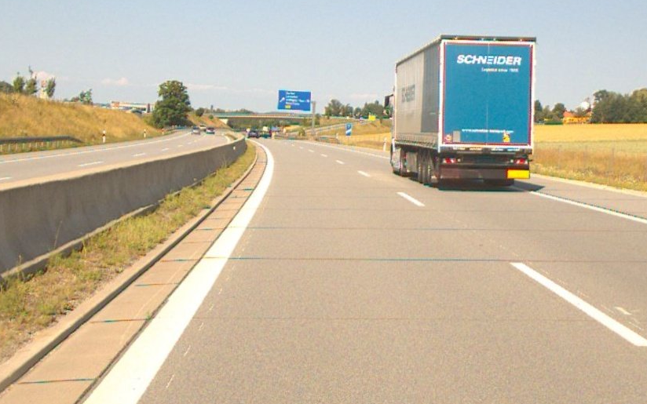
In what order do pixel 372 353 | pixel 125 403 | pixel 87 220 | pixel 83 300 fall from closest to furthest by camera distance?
pixel 125 403, pixel 372 353, pixel 83 300, pixel 87 220

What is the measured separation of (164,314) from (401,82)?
34.5 metres

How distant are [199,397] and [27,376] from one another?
1.41 m

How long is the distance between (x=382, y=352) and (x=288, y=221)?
12924mm

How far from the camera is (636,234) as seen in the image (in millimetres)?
19255

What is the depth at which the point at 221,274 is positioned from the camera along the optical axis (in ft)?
45.0

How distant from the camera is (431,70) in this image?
3568 centimetres

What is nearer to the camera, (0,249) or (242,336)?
(242,336)

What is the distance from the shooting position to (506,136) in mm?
32576

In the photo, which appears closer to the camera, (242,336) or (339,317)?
(242,336)

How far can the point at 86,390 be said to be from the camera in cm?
768

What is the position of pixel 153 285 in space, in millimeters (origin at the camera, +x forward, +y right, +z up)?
(12965, -1727, -810)

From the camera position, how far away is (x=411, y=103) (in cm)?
4142

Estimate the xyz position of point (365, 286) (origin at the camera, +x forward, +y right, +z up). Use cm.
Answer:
(1270, 42, -80)

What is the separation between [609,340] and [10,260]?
554cm

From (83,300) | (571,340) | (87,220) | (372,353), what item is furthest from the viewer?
(87,220)

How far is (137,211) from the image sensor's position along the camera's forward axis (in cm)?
2053

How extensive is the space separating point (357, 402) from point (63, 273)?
257 inches

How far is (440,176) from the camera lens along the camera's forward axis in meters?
34.8

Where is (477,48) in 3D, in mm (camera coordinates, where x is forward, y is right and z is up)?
(32385, 3973, 3771)

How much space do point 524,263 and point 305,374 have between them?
7.52m

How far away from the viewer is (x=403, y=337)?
9.61 m

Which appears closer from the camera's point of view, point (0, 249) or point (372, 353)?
point (372, 353)
